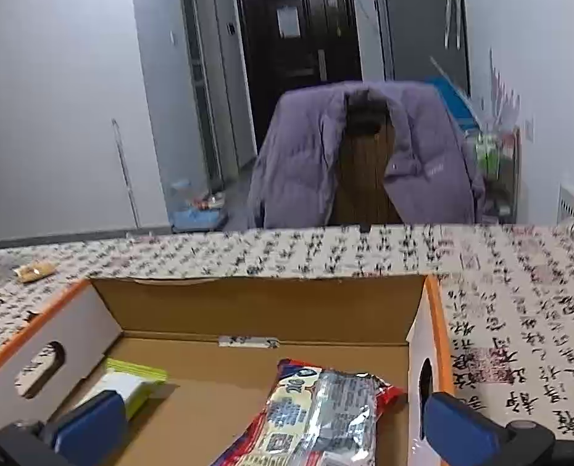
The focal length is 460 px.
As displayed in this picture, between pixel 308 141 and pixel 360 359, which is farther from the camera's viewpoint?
pixel 308 141

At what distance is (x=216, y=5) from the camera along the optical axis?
12.679ft

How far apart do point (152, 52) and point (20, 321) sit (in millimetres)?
2597

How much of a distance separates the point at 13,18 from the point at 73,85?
759 millimetres

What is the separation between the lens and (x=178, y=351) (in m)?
0.41

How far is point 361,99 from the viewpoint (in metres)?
1.11

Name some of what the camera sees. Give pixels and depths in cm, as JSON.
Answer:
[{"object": "red-and-silver snack packet", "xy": [312, 433], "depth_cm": 24.9}, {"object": "green bar", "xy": [134, 384], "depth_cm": 32.5}, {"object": "box", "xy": [90, 317], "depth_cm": 40.9}]

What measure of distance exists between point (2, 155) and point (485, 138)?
309.9 cm

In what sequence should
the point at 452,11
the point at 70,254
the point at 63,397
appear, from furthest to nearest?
1. the point at 452,11
2. the point at 70,254
3. the point at 63,397

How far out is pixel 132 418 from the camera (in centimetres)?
32.5

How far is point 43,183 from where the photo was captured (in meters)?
2.91

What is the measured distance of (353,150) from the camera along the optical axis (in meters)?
1.17

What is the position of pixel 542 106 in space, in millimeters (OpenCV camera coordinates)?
(939, -495, 1474)

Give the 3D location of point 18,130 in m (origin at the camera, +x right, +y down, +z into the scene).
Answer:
(-1.872, -0.776, 2.791)

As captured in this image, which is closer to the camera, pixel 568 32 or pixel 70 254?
pixel 70 254

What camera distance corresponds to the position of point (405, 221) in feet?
3.73

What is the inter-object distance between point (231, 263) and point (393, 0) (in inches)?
104.63

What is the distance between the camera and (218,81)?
391.7 cm
